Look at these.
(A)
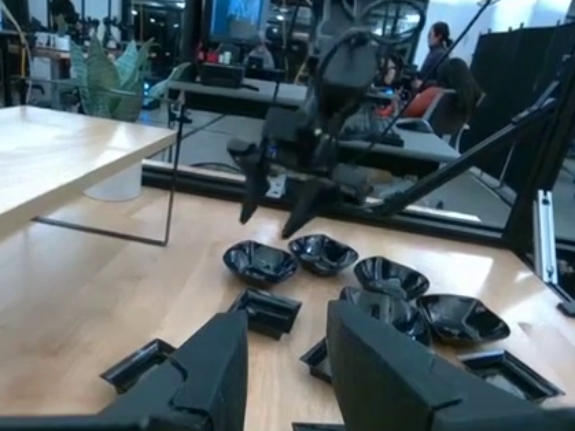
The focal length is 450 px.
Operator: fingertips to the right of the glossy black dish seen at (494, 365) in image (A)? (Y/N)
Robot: N
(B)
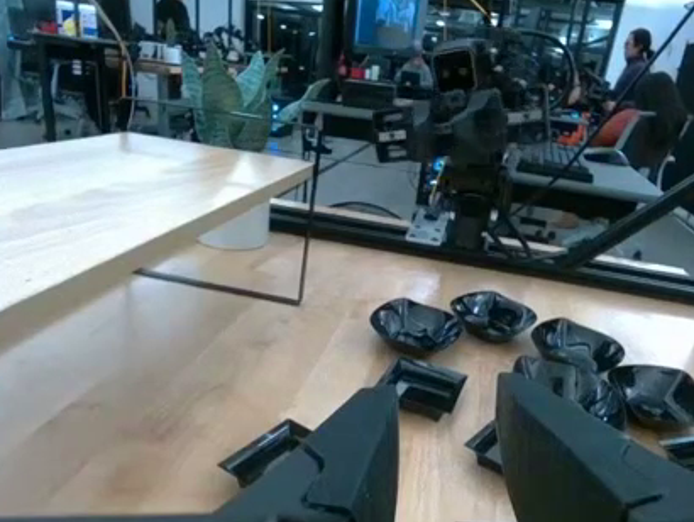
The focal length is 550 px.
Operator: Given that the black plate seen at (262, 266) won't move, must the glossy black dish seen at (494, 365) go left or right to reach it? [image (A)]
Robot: Left
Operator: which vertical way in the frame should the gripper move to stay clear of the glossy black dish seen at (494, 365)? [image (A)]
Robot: Up
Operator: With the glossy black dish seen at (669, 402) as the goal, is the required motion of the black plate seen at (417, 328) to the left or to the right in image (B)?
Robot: Right
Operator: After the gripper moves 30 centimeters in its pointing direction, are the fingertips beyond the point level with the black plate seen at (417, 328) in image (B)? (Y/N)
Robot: N
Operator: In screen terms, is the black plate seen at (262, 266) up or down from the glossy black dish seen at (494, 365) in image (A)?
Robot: Up
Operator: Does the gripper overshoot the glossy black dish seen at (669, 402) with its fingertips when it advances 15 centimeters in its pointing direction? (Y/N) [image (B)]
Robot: N
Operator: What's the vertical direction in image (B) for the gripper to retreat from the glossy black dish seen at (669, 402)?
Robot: Up
